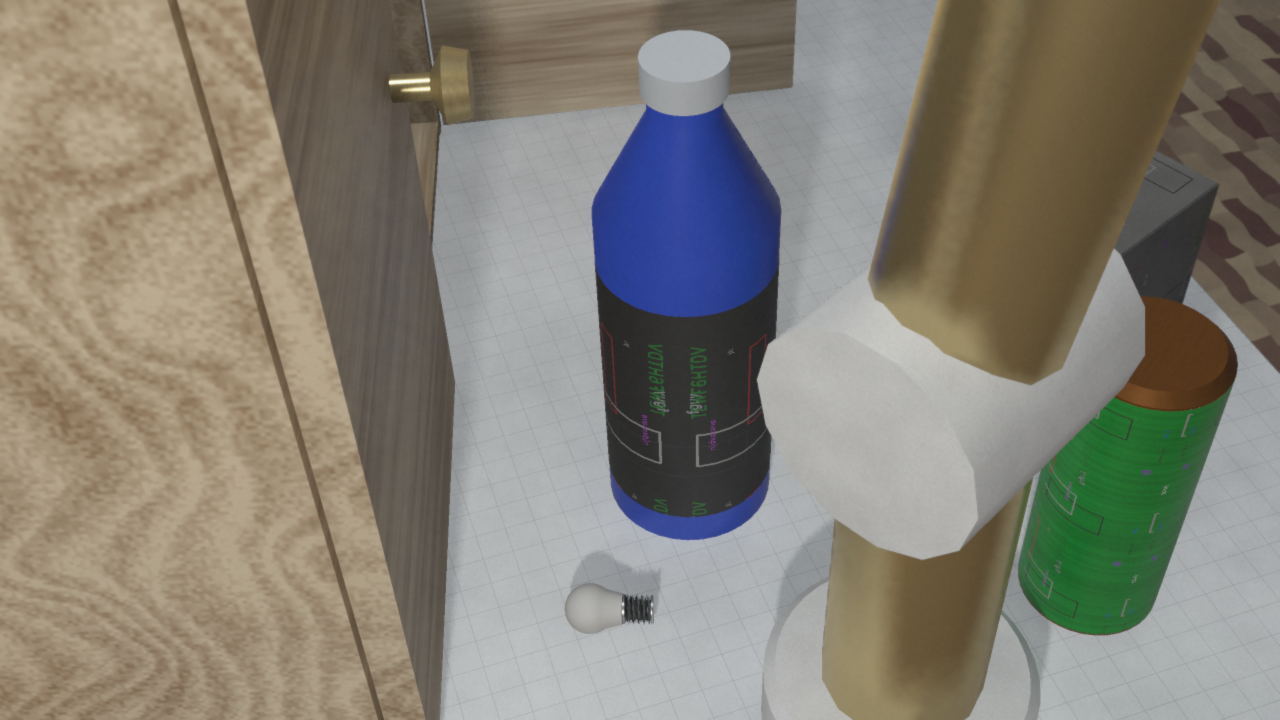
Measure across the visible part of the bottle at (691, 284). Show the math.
Physical span ≈ 6.5 cm
Edge pixels: (596, 281), (777, 288)
Apparent span = sqrt((777 - 596)^2 + (288 - 281)^2) = 181 px
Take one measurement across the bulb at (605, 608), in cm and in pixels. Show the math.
Physical span ≈ 3.4 cm
Edge pixels: (565, 608), (653, 608)
Apparent span = 653 - 565 = 88 px
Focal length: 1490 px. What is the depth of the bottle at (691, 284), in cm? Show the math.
Distance from the camera = focal length * physical span / apparent span = 1490 * 6.5 / 181 = 53.5 cm
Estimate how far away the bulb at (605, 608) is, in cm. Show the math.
Distance from the camera = focal length * physical span / apparent span = 1490 * 3.4 / 88 = 57.6 cm
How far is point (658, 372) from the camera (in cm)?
54.2
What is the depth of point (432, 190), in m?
0.764
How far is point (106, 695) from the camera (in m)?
0.483
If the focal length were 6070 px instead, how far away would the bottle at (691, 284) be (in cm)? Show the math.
Distance from the camera = focal length * physical span / apparent span = 6070 * 6.5 / 181 = 218.0 cm
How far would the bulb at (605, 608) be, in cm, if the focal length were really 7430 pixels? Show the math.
Distance from the camera = focal length * physical span / apparent span = 7430 * 3.4 / 88 = 287.1 cm
